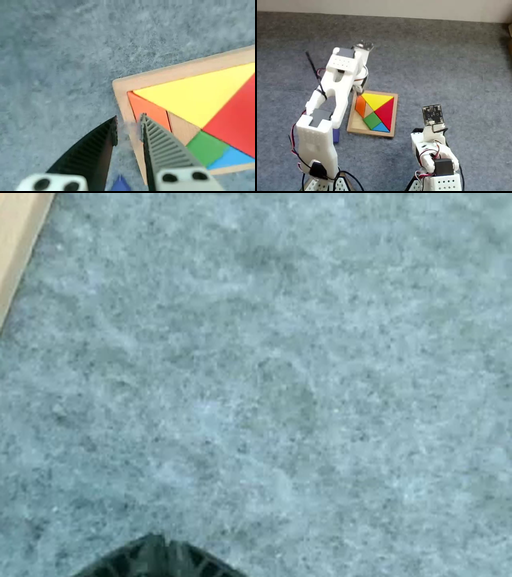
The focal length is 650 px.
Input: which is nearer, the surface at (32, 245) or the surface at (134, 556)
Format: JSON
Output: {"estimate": "surface at (134, 556)"}
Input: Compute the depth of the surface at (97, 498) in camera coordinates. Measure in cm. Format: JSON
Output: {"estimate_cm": 14.5}
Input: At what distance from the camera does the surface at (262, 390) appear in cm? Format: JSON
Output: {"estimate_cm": 15.6}
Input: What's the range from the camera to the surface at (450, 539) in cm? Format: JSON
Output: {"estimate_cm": 15.0}
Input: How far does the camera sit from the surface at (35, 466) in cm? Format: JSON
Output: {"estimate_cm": 14.6}
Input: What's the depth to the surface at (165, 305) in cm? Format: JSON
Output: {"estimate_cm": 16.1}
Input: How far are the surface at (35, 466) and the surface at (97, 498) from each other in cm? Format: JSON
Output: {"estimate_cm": 1.6}
